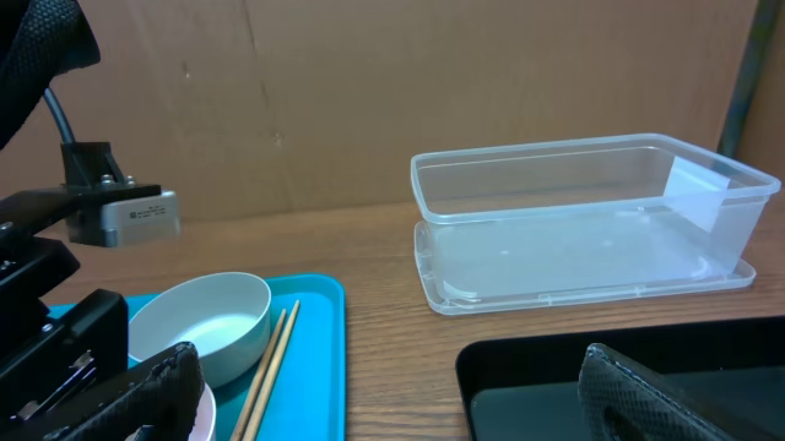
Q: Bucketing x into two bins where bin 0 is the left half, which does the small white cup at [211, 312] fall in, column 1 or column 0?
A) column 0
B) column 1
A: A)
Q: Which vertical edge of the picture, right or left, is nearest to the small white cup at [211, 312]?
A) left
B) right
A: A)
